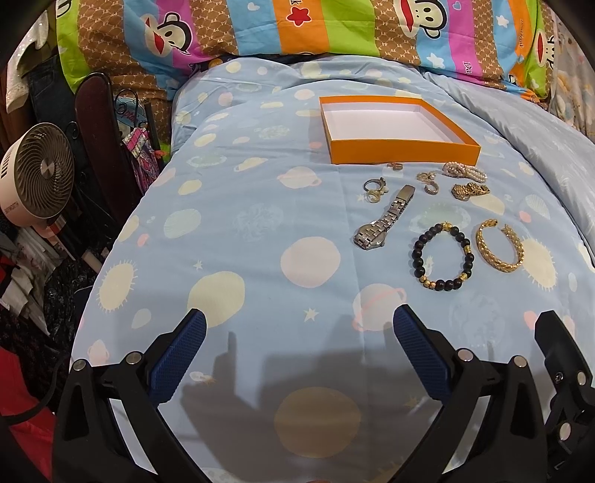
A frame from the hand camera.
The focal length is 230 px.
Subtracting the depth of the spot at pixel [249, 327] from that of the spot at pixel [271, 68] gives 36.8cm.
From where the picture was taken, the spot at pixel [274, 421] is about 10.6cm away.
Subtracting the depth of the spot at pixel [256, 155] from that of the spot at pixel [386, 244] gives -12.0cm.
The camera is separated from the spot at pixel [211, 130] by 40.2cm.
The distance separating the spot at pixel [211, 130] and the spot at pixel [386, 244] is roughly 40.3cm.
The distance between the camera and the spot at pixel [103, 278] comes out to 20.0cm.
